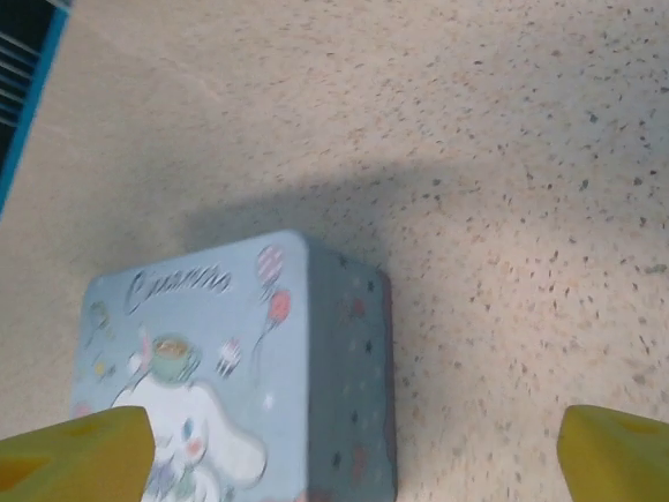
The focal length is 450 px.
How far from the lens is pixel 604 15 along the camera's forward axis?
21.1 cm

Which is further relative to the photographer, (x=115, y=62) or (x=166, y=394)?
(x=115, y=62)

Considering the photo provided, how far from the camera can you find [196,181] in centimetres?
36.7

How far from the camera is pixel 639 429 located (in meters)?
0.075

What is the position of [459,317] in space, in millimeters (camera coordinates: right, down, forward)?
(61, 33, 217)

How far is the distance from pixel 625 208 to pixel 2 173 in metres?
0.766

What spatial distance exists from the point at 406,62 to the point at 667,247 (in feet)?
0.569

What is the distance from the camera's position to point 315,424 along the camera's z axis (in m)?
0.168

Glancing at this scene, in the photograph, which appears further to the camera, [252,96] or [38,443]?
[252,96]

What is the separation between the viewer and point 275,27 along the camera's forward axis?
35.5 cm

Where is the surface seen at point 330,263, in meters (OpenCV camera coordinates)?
(-0.002, 0.006, 0.196)

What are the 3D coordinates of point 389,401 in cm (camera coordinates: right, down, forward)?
(2.7, 7.5, 22.2)

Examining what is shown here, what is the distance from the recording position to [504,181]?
0.221 m

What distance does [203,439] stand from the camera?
0.630ft

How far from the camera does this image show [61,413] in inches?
15.90

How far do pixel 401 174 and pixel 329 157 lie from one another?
0.185 ft

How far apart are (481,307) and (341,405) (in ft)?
0.266

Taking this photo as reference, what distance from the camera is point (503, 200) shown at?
219 millimetres

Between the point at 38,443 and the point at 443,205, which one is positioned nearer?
the point at 38,443

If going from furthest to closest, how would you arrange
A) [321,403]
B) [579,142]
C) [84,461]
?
1. [579,142]
2. [321,403]
3. [84,461]

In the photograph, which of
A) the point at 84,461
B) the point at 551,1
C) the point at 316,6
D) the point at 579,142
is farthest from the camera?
the point at 316,6

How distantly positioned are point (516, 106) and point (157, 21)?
1.324 feet

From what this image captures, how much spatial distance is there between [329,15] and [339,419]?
274 millimetres
